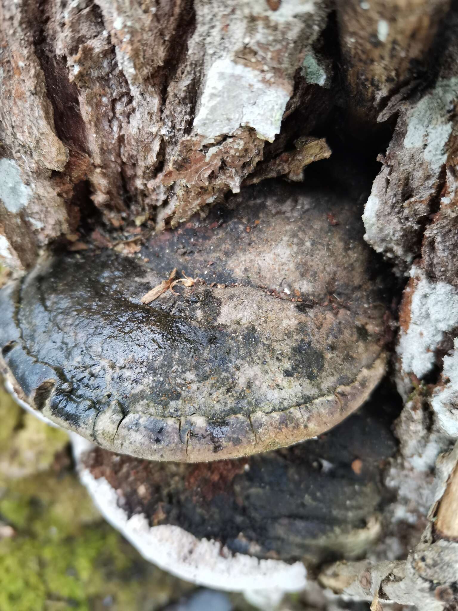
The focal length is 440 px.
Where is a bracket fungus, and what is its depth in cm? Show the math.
Location: (250, 506)
Endpoints: (106, 518), (386, 493)
Size in pixels = sqrt((386 - 106)^2 + (518 - 493)^2) = 281 px
Physical size: about 8.4 cm
Depth = focal length * physical size / size in pixels = 440 * 8.4 / 281 = 13.2 cm
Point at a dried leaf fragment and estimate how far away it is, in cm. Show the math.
Location: (159, 288)
Endpoints: (142, 303), (176, 273)
Size in pixels = sqrt((176 - 142)^2 + (303 - 273)^2) = 45 px
Physical size: about 1.1 cm
Depth = focal length * physical size / size in pixels = 440 * 1.1 / 45 = 10.8 cm
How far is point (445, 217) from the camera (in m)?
0.09
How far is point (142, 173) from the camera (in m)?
0.11
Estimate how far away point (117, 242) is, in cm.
12.5
